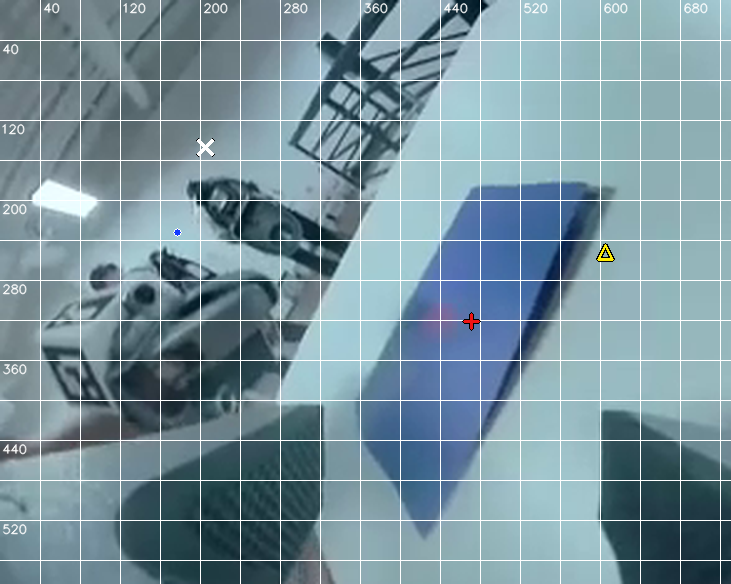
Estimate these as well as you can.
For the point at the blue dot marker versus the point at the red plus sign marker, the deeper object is the point at the blue dot marker.
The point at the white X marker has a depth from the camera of 4.28m.
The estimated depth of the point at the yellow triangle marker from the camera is 0.15m.
